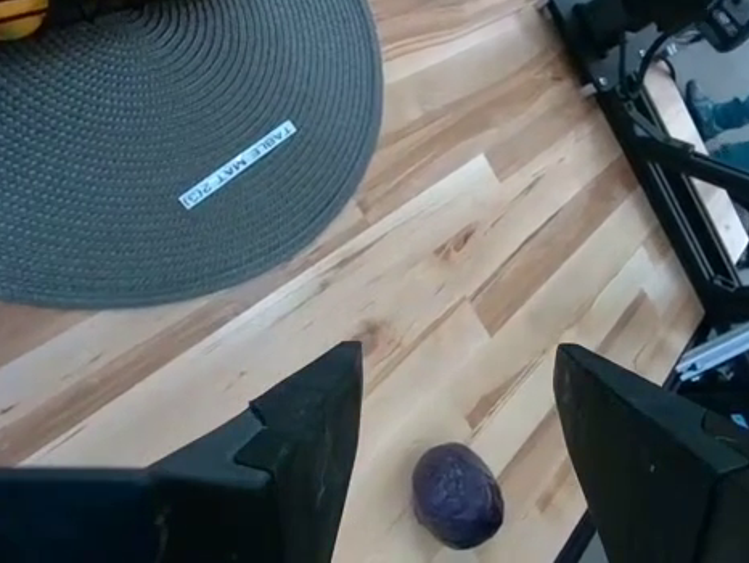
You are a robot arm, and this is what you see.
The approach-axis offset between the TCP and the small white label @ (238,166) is 9.6 in.
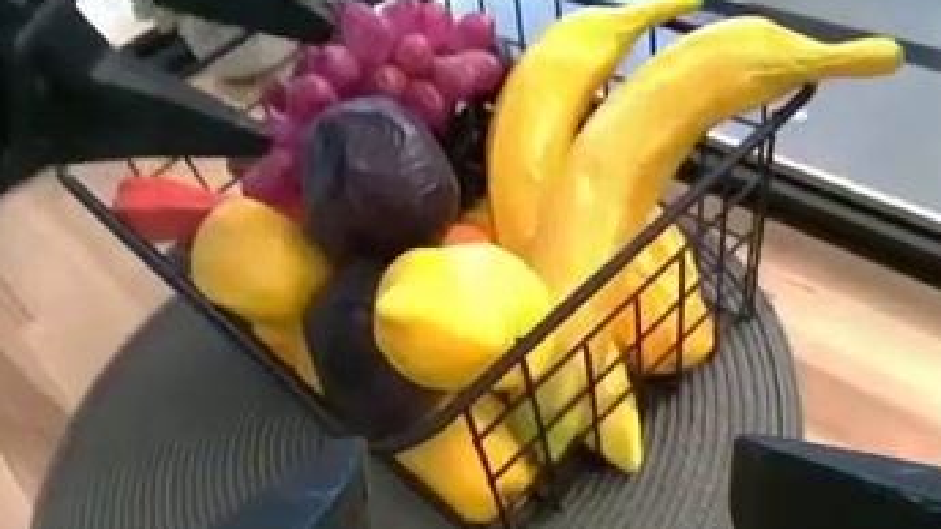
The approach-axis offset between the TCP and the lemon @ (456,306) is 6.3 in.
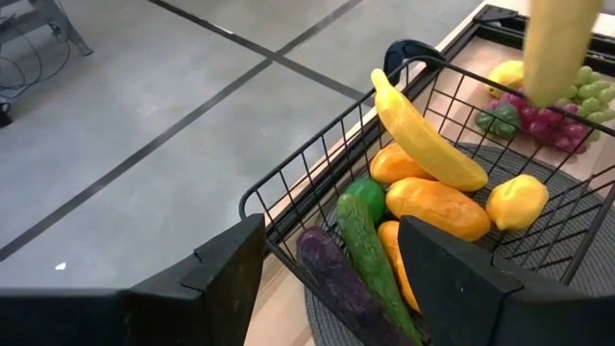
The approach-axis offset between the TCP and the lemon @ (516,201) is 7.3 in.
